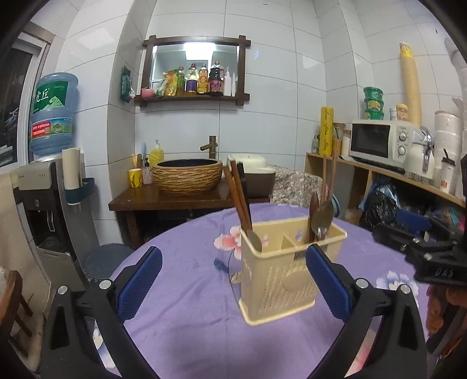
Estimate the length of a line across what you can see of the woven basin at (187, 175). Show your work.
True size ≈ 34.2 cm
Edges: (152, 177), (220, 177)
Apparent size = 220 - 152 = 68 px
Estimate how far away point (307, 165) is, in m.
1.338
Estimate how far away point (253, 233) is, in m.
0.216
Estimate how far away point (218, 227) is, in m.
0.532
